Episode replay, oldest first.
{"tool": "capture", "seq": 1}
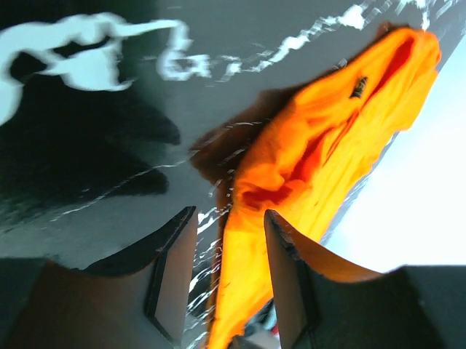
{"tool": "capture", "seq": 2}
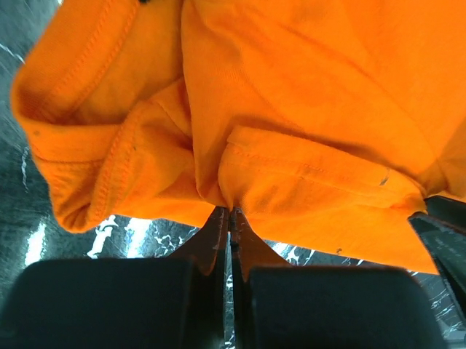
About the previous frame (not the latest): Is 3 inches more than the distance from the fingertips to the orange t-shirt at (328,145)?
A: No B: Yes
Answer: A
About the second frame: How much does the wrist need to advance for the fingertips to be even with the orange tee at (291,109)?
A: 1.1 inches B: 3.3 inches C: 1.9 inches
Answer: A
